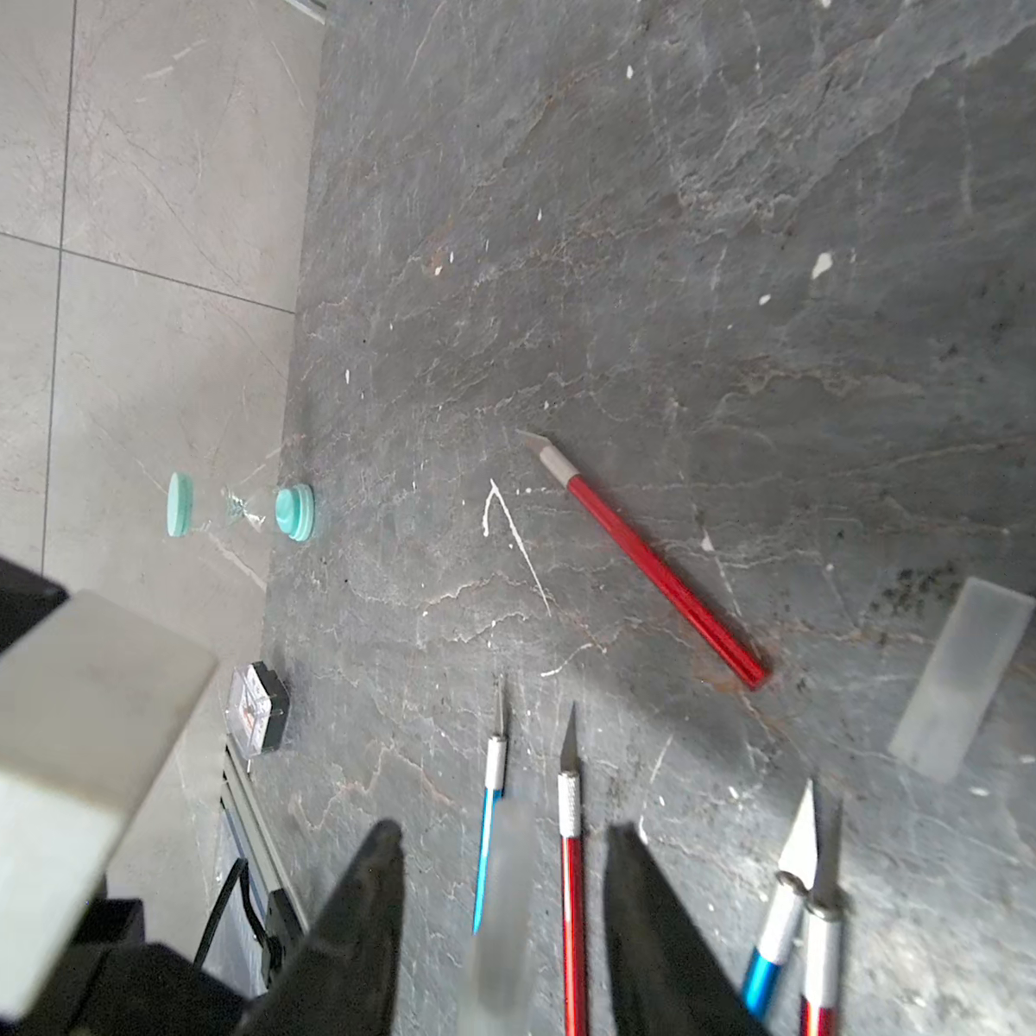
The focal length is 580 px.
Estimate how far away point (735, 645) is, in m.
0.17
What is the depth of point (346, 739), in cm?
38.8
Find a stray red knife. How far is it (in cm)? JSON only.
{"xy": [652, 560], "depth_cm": 19.0}
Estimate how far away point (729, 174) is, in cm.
18.0
